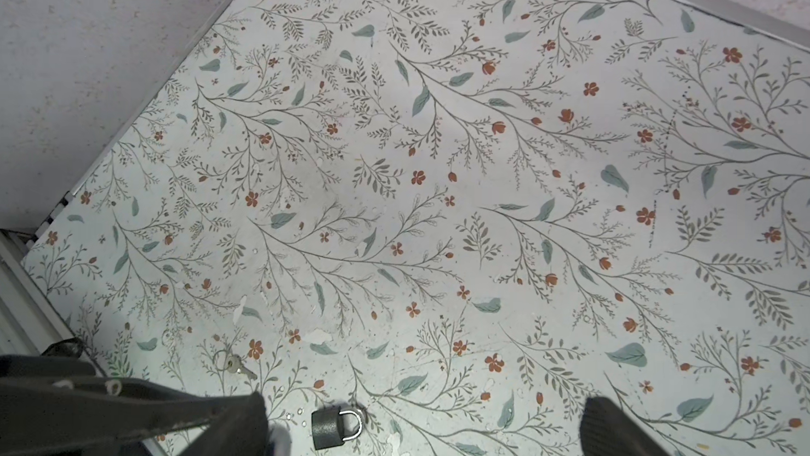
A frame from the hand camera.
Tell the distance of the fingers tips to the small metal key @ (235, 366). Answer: 38.3 centimeters
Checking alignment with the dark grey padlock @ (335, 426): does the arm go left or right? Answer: Left
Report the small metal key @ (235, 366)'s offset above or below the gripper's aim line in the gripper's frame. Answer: 23.4 centimeters down
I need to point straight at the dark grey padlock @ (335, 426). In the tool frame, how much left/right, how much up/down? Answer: 8.4 centimeters to the left, 24.6 centimeters down
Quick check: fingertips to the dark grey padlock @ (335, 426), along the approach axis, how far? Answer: 16.6 centimeters
